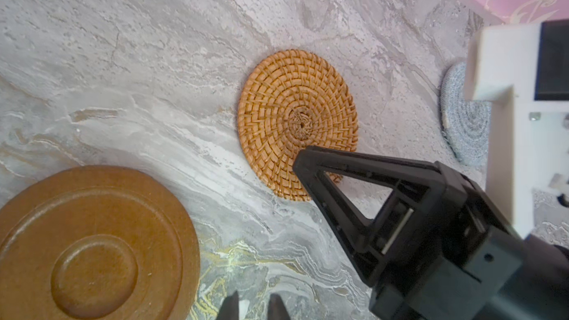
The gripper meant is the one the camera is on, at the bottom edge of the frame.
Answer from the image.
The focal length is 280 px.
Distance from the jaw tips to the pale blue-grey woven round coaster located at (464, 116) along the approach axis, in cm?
21.8
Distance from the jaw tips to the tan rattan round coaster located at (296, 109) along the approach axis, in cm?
14.1
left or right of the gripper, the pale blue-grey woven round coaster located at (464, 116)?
right
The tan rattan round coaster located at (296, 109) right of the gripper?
Yes.
